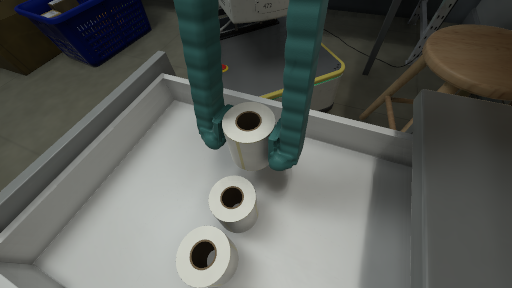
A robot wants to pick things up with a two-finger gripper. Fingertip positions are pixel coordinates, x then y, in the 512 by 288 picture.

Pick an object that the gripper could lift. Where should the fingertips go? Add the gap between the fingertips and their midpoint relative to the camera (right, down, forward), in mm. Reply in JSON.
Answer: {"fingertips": [[207, 221], [262, 191]], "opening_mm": 80, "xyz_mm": [-27, 82, 274]}

